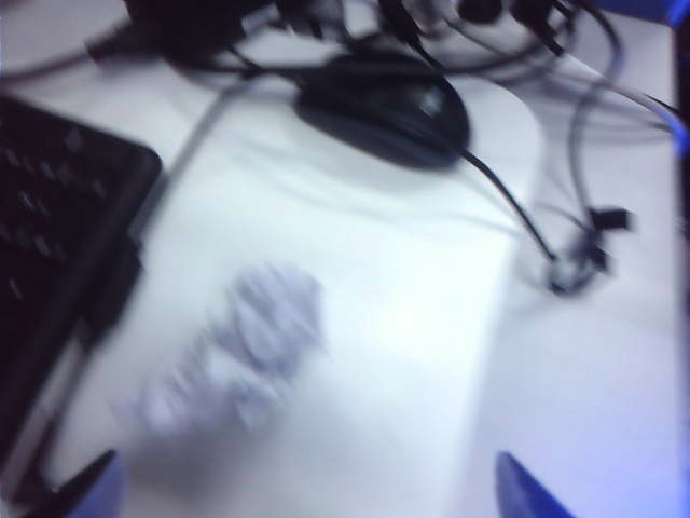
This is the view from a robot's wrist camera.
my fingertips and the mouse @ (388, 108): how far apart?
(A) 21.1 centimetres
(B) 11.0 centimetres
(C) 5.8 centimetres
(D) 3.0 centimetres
A
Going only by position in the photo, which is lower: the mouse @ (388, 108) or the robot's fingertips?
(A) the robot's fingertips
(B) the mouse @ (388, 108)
A
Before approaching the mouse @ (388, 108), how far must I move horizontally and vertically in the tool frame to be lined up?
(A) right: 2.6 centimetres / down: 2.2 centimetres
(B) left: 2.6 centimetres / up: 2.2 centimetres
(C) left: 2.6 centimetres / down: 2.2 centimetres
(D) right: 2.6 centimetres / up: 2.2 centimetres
D
